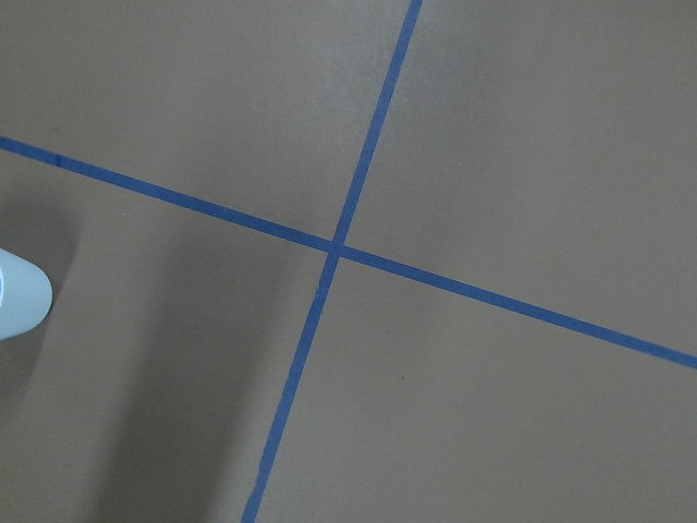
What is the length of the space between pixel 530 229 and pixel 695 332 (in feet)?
0.55

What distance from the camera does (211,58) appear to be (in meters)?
0.42

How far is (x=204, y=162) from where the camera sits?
0.41m

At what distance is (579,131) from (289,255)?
0.911ft

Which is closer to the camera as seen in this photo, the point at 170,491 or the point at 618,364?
the point at 170,491

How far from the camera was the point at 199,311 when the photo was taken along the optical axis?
15.78 inches

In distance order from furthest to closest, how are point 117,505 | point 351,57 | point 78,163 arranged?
point 351,57, point 78,163, point 117,505

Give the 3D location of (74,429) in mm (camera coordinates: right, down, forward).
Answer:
(-210, 130, 384)

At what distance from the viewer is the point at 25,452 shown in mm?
379

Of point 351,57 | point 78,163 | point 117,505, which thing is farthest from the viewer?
point 351,57

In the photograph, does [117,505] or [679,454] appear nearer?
[117,505]

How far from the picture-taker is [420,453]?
0.40 meters

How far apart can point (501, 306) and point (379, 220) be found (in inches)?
4.92

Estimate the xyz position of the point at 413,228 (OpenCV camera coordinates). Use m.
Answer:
(0.054, -0.026, 0.422)

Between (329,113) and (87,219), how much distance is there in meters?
0.21

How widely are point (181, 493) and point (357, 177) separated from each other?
28.6cm

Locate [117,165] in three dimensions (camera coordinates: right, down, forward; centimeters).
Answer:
(-18.9, -7.7, 40.9)

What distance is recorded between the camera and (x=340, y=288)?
412mm

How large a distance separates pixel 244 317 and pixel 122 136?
179 millimetres

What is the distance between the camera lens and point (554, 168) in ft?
1.44

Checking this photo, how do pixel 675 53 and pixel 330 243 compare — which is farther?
pixel 675 53

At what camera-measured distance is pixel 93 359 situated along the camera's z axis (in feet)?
1.28

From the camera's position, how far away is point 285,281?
16.09 inches
